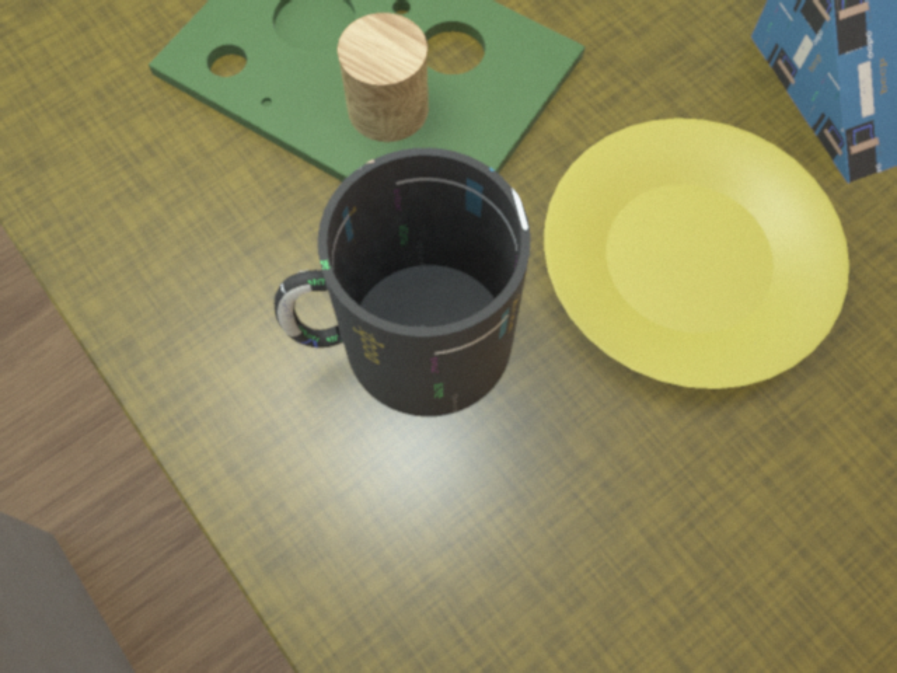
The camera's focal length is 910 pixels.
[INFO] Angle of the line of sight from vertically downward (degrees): 22 deg
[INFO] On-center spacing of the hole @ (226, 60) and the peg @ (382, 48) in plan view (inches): 4.2 inches
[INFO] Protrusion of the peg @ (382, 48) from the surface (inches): 2.1 inches
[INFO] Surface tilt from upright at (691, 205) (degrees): 90 deg
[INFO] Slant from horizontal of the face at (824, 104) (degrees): 90 deg
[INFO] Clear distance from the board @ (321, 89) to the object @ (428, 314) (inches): 0.5 inches
